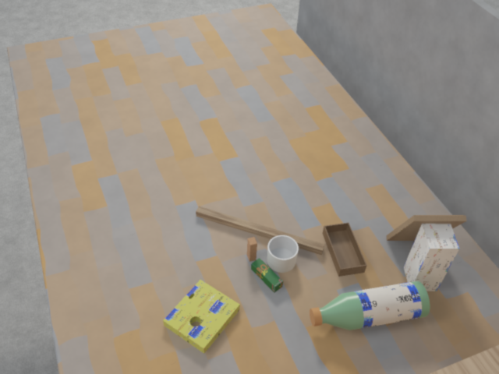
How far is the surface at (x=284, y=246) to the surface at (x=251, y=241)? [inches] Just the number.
3.2
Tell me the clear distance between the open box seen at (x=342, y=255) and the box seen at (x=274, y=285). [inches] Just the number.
4.3
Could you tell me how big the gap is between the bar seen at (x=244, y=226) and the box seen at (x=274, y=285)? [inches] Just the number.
2.5
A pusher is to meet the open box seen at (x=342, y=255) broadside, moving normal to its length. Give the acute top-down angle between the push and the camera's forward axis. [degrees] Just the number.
79
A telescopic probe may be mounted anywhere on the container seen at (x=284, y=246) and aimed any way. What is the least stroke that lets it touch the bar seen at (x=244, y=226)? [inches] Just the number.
0.5
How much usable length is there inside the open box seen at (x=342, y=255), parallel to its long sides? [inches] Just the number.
4.0
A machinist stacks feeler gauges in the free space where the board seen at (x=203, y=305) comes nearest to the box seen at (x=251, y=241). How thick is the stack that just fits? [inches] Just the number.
3.7
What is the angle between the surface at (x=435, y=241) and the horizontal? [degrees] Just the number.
0
